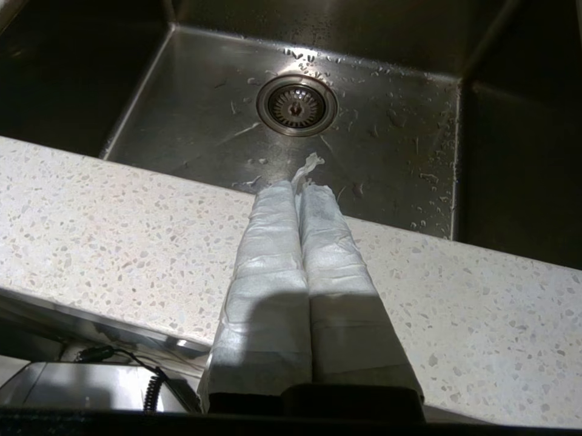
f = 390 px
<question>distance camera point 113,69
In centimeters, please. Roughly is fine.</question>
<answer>Point 113,69 sits about 51 cm away.</answer>
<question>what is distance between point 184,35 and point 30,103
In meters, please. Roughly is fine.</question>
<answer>That's roughly 0.34 m.</answer>
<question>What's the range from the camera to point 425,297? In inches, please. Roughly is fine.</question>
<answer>It's roughly 9 in from the lens.</answer>
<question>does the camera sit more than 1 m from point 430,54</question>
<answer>no</answer>
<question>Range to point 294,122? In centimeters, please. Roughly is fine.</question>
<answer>That's 57 cm.</answer>
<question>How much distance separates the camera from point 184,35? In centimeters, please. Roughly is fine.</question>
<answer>It's 64 cm away.</answer>
